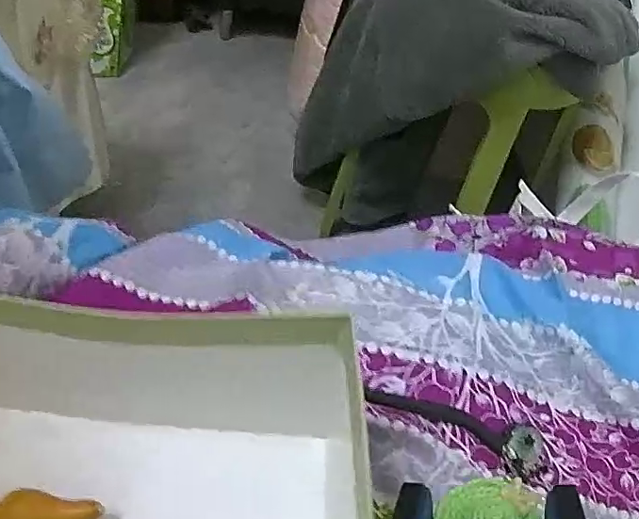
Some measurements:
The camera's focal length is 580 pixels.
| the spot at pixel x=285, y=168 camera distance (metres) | 1.146 |
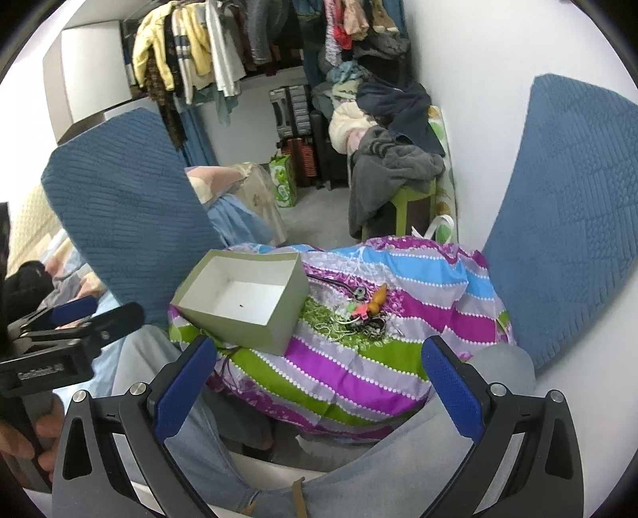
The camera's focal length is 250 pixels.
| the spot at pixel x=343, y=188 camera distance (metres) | 1.821 |
